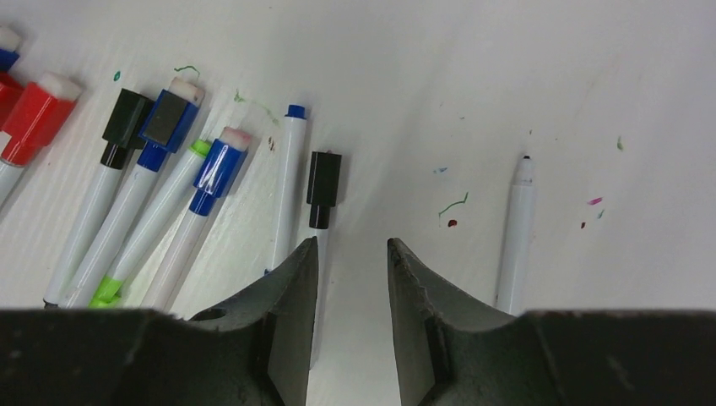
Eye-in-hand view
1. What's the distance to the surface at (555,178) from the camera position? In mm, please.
172 millimeters.
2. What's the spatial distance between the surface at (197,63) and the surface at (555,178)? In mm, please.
173 millimeters.
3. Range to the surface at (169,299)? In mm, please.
168 millimeters.
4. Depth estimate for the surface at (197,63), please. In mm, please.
160 millimeters.
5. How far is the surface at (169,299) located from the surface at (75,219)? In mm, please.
55 millimeters.
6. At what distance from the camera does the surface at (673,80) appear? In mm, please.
170 millimeters.
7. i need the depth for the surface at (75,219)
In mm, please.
164 millimeters.
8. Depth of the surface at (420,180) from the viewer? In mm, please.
169 millimeters.
